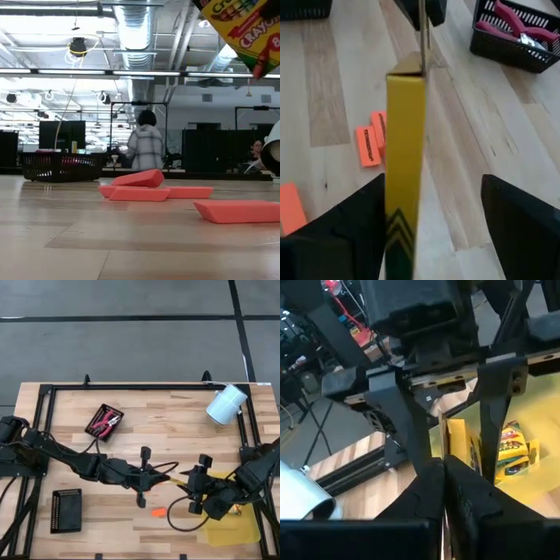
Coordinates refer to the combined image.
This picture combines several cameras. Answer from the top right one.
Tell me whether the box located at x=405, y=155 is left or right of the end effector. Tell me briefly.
My answer: left.

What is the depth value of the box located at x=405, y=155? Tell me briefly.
Somewhere near 0.065 m.

